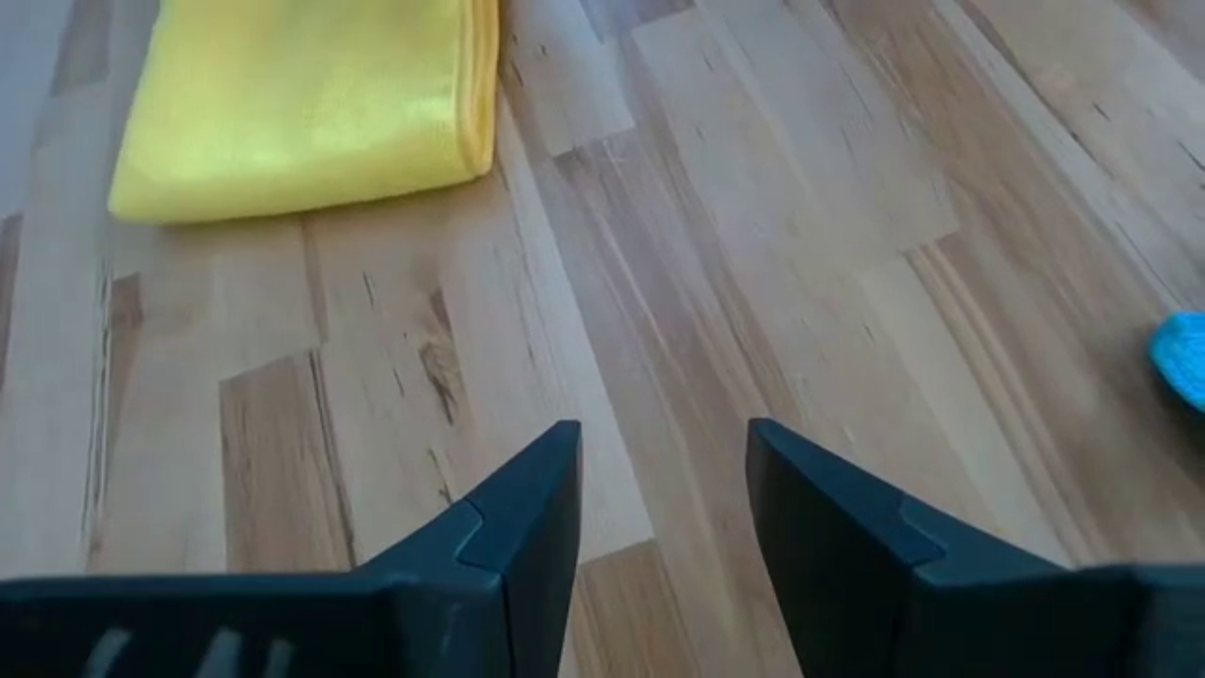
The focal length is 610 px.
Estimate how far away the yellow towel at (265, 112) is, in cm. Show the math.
True size: about 14.5 cm
Endpoints: (130, 112), (496, 112)
Apparent size = 496 - 130 = 366 px
Distance = focal length * true size / apparent size = 610 * 14.5 / 366 = 24.2 cm
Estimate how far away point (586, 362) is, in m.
0.199
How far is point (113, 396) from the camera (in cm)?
22.3
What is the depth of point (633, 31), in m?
0.253
